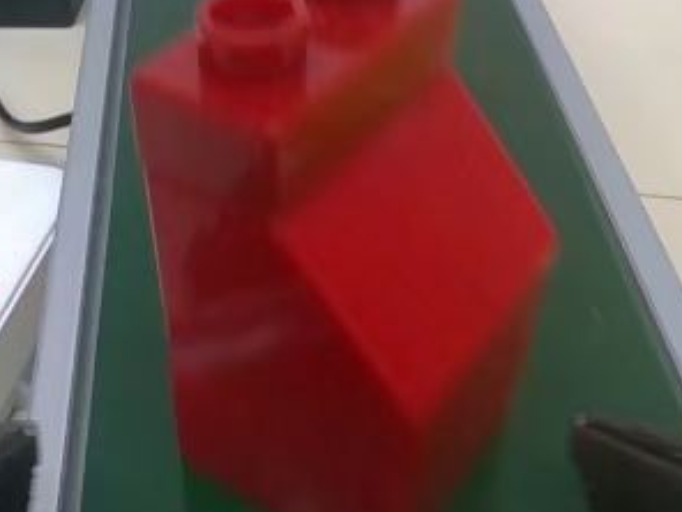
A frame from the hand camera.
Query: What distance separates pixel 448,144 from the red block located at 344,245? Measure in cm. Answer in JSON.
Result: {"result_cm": 1.8}
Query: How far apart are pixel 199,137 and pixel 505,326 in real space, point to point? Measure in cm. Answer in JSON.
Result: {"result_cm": 3.7}
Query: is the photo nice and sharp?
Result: no, it's fairly blurry, especially around the object closest to the camera.
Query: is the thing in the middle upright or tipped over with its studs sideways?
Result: upright, studs on top
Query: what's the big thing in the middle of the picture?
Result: it's a red plastic toy building block with round studs and a sloped side.
